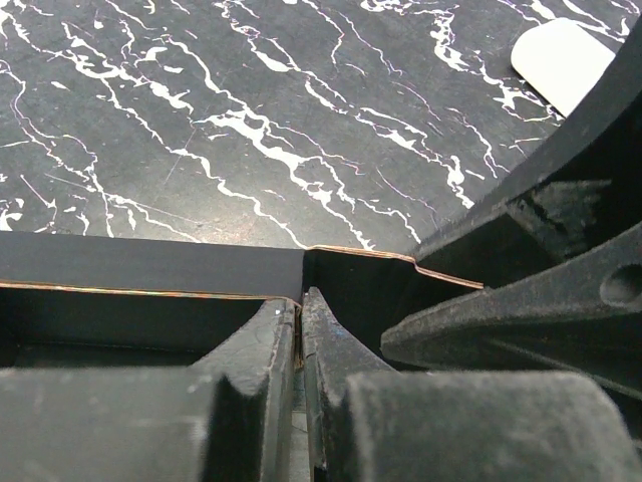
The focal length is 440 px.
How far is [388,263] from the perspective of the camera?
137 mm

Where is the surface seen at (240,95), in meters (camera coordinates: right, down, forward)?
(-0.051, -0.091, 0.270)

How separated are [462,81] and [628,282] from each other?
24.1 centimetres

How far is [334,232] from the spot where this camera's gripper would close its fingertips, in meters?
0.086

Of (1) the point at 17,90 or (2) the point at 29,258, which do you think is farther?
(1) the point at 17,90

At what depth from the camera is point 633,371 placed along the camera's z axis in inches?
4.50

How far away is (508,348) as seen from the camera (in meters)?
0.123

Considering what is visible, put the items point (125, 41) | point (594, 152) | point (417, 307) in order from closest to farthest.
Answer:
1. point (594, 152)
2. point (417, 307)
3. point (125, 41)

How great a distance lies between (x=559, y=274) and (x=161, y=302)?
112 mm

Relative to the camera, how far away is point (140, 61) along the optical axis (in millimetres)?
275

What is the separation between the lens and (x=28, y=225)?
0.695ft

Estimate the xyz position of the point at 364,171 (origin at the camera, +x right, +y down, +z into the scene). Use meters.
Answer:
(0.025, -0.040, 0.252)

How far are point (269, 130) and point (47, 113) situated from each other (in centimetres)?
13.0

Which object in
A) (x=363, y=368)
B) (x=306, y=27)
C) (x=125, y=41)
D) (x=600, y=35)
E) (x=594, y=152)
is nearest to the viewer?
(x=363, y=368)

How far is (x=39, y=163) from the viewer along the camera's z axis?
0.230m

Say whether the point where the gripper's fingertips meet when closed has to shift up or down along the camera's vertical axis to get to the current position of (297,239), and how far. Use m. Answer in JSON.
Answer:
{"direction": "up", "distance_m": 0.020}

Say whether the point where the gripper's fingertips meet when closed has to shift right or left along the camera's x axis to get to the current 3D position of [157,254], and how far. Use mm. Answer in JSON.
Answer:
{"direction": "left", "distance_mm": 40}

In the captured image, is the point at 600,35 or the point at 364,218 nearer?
the point at 364,218

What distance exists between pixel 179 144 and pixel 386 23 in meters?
0.182

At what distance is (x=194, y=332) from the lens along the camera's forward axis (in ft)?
0.496

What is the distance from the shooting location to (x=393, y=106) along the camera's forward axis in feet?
0.917

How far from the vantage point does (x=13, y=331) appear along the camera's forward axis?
0.162m

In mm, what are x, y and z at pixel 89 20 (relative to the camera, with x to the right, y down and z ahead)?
(-158, -150, 288)

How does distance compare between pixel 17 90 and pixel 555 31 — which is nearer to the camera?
pixel 17 90

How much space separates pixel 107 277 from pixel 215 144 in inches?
5.79

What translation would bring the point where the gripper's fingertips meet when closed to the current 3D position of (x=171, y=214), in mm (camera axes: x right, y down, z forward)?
(-71, -33, 75)

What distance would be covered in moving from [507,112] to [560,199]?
0.609 feet
